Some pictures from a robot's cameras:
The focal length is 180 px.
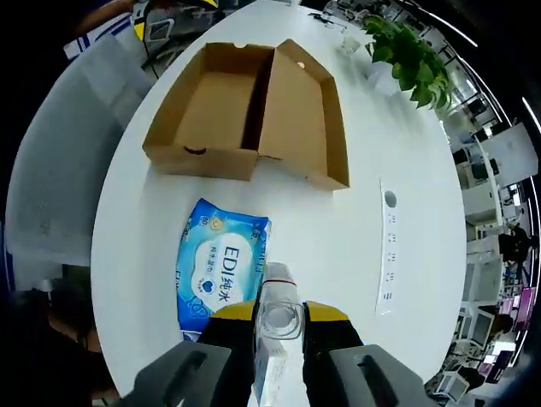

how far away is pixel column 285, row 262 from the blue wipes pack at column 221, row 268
10.2 centimetres
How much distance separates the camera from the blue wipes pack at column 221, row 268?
21.4 centimetres
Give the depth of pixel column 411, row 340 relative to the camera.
26.6 centimetres
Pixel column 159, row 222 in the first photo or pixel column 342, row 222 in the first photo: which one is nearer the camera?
pixel column 159, row 222 in the first photo
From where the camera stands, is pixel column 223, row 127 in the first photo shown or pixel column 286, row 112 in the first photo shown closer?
pixel column 286, row 112 in the first photo shown
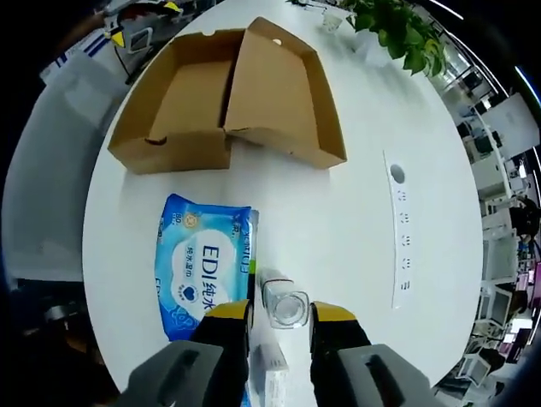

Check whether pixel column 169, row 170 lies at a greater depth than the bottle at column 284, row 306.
yes
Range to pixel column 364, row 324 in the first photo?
26.1 centimetres
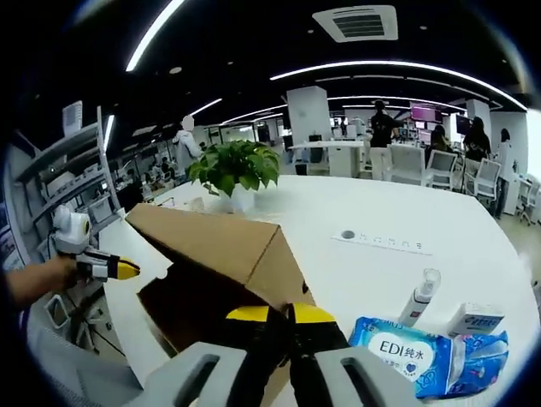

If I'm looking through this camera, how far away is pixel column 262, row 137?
575.8 centimetres
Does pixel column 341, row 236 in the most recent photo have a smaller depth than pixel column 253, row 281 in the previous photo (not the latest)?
no
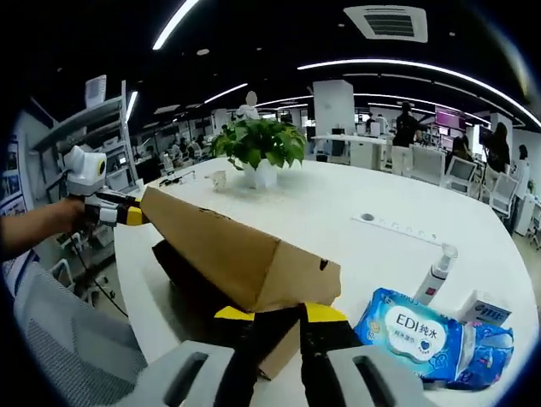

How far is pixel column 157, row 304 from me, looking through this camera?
25.9 centimetres
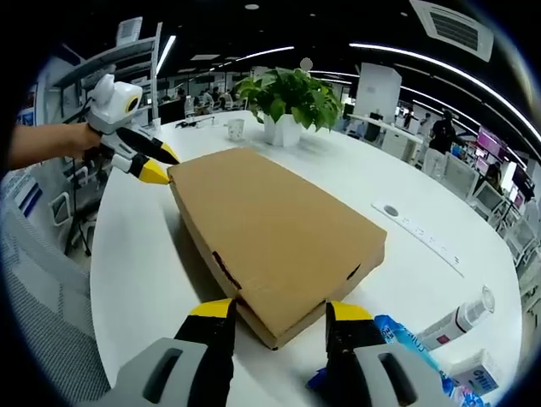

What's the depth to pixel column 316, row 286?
10.7 centimetres
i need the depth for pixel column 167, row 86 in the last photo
454.8 centimetres
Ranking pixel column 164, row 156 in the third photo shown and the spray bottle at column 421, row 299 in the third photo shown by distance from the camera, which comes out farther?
pixel column 164, row 156 in the third photo shown
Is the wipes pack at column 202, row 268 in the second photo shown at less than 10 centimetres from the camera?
no
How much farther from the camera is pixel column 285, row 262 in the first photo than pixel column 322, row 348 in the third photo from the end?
21.4 centimetres
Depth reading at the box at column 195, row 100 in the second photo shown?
26.8 centimetres
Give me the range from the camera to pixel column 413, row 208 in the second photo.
27.6 centimetres
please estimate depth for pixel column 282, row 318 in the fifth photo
8.8 centimetres
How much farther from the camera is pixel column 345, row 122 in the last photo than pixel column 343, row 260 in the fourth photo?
366.5 centimetres
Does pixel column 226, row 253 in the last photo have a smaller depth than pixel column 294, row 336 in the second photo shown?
yes
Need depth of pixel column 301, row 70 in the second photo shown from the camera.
28.8 centimetres
